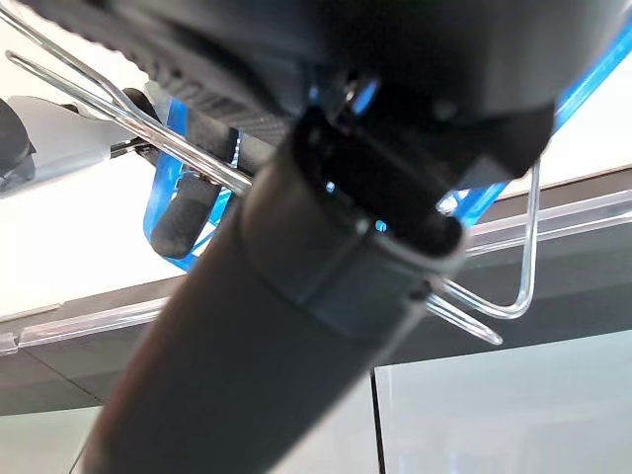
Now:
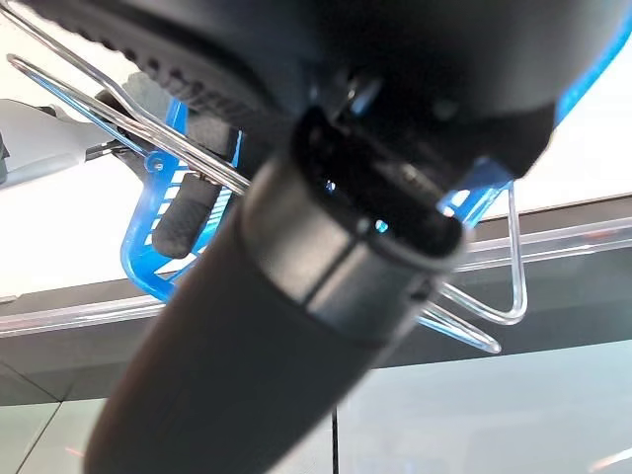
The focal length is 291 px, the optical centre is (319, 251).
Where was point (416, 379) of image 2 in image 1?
[461, 372]
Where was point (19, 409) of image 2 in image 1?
[67, 412]
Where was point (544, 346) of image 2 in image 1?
[604, 330]
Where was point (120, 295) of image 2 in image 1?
[156, 297]
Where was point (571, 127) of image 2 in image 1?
[619, 84]
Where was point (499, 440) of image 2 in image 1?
[559, 435]
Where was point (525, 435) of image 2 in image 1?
[590, 429]
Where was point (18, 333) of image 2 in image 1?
[63, 337]
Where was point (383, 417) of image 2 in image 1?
[427, 413]
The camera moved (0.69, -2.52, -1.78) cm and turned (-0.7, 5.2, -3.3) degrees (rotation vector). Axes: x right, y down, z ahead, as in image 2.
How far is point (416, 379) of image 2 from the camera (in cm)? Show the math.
Match in image 1: (461, 372)
Lens distortion: small
Corrected for the turn = (461, 372) rotated by (0.7, -5.2, 3.3) degrees = (422, 370)
Disparity in y = 370 - 379 = -9 px, too small to triangulate
Estimated depth: about 63.1 cm
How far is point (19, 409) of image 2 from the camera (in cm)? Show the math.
Match in image 1: (67, 412)
Lens distortion: too large to triangulate
Estimated depth: about 78.2 cm
